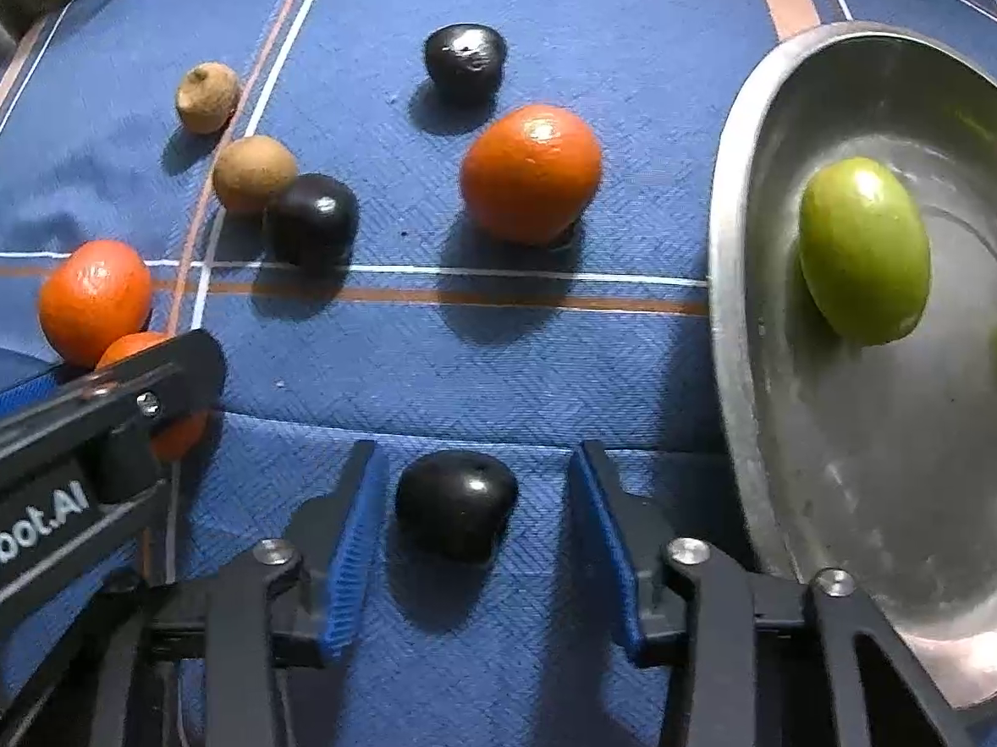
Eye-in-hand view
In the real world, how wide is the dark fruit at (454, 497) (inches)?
Approximately 1.0 inches.

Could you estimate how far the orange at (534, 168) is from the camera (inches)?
Approximately 4.5 inches.

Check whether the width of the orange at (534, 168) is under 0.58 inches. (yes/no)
No.

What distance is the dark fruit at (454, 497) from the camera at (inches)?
Approximately 4.2 inches.

